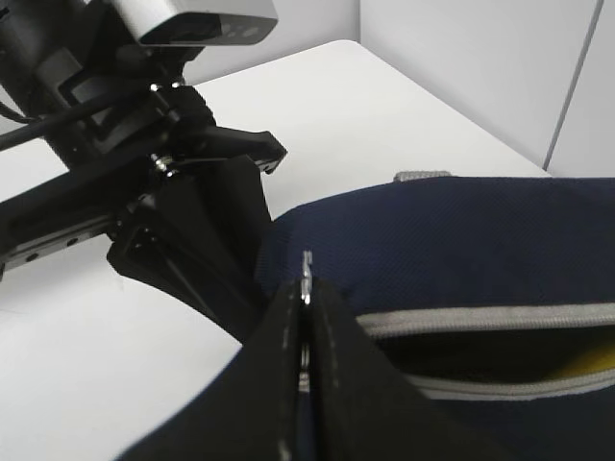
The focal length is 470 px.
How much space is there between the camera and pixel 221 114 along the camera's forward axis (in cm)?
63.7

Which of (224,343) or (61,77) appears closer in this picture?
(61,77)

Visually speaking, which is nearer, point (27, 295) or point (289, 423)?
point (289, 423)

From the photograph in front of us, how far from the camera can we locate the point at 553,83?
1.520 feet

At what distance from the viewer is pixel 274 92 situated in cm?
66.6

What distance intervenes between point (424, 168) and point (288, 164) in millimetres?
153

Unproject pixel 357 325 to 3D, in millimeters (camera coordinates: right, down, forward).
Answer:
(10, 22, 94)

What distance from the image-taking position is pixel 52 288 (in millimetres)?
443

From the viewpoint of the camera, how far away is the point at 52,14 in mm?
201

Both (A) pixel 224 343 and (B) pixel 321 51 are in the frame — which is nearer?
(A) pixel 224 343

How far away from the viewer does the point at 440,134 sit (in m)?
0.559

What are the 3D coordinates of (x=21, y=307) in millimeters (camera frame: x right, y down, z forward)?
(-261, 86, 431)

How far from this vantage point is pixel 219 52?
27.07 inches

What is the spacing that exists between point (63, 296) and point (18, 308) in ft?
0.131

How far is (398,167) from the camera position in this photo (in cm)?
52.3

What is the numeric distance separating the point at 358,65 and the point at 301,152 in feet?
0.716

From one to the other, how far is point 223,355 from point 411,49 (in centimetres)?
49.9

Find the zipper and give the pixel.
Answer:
(480,322)
